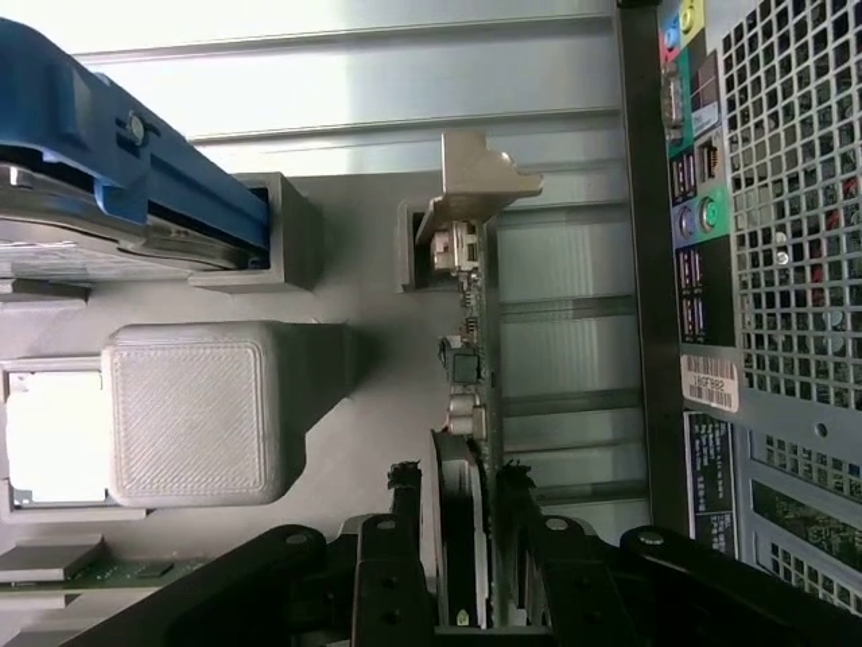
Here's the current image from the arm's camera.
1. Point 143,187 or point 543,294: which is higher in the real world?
It's point 143,187.
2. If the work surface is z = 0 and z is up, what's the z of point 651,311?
It's 0.6 in up.
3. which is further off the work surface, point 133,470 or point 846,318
It's point 133,470.
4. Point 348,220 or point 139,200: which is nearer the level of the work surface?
It's point 348,220.
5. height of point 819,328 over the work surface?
Its height is 3.6 in.
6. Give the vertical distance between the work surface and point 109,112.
Its height is 5.3 in.
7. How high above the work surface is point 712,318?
It's 1.6 in up.
